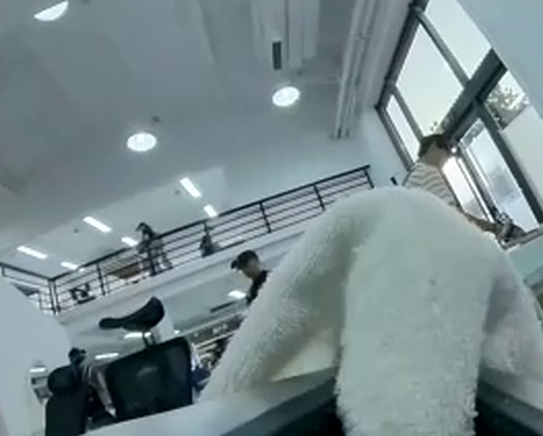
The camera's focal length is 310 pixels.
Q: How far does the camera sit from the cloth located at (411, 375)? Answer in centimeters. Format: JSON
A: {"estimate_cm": 7.2}
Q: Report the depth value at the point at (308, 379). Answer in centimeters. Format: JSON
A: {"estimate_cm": 9.4}
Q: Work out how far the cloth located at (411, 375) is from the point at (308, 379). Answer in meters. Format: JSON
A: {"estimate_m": 0.035}
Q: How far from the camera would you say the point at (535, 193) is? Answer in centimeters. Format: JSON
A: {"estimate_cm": 290.8}
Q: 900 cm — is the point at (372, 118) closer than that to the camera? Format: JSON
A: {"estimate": true}
